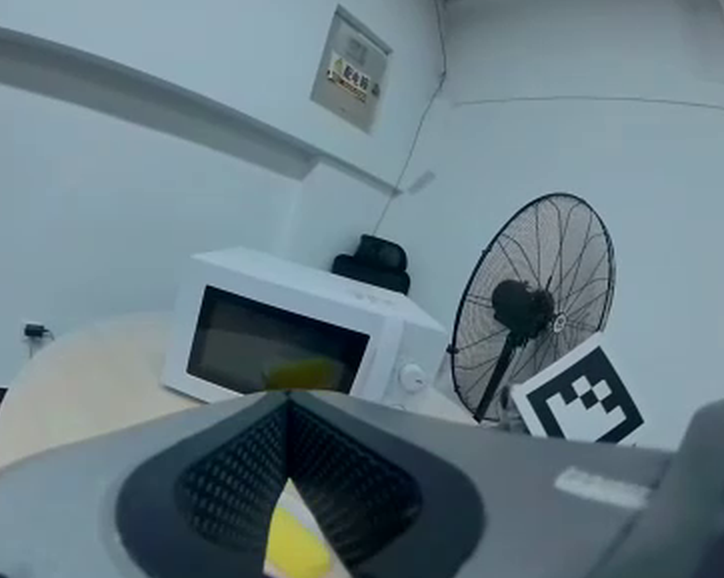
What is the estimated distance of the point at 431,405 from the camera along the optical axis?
0.83 metres

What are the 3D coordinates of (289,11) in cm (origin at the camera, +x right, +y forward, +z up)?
(-24.5, 97.5, 121.9)

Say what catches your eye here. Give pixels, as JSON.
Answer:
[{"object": "cob", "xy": [297, 549]}]

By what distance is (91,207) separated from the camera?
2.654ft

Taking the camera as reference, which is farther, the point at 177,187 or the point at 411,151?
the point at 411,151

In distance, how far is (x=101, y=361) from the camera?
42.7cm

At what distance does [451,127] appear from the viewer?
1787mm

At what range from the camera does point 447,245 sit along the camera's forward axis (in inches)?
70.34

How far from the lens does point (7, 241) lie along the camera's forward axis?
0.60 metres

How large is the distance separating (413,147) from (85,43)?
5.956 ft

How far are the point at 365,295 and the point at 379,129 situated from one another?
4.434ft

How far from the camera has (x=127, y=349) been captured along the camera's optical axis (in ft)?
1.65

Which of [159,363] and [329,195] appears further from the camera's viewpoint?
[329,195]

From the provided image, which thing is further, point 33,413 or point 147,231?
point 147,231

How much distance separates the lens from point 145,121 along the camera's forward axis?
2.809ft

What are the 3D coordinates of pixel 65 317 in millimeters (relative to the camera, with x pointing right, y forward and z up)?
(-1166, 843, -159)

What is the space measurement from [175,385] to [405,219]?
1715 millimetres

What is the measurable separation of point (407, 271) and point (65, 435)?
1.82 metres
